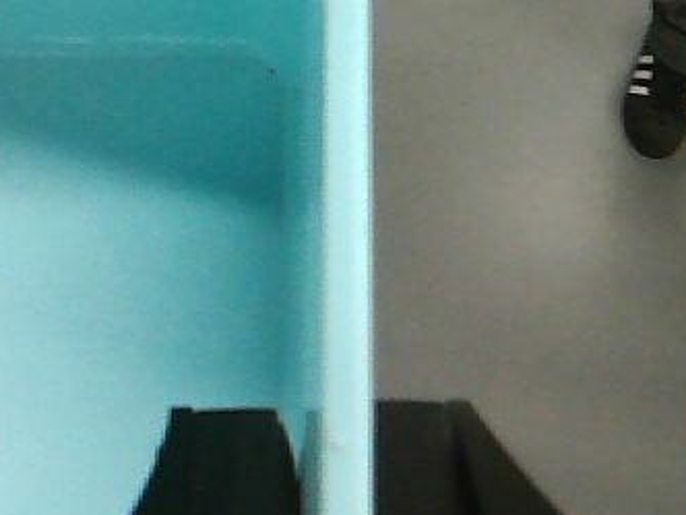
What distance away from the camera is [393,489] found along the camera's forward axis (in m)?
0.097

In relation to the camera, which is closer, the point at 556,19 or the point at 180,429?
the point at 180,429

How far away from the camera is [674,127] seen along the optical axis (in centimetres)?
155.8

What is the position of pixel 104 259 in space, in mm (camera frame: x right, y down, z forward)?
(-50, 0, 212)

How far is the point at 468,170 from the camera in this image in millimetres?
1535

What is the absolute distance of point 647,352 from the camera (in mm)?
1389

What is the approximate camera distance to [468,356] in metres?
1.380

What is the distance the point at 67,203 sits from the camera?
0.215 meters

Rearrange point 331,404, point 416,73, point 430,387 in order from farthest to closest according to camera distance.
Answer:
point 416,73 > point 430,387 > point 331,404

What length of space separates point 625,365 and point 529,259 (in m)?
0.193

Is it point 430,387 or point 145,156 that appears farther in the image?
point 430,387

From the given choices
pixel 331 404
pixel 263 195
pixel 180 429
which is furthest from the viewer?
pixel 263 195

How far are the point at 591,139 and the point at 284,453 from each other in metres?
1.521

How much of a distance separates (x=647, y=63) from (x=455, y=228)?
1.333ft

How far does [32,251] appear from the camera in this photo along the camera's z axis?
0.691 feet

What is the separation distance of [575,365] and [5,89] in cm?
123.1

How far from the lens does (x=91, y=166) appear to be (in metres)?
0.218

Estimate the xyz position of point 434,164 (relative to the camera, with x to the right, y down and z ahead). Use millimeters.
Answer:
(139, -141, 1541)

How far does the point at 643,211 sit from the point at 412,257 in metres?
0.347

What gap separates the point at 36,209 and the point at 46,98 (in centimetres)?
2.7

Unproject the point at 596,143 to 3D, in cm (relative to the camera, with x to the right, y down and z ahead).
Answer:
(38.5, -17.4, 155.8)

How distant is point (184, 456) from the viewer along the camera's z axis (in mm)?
102
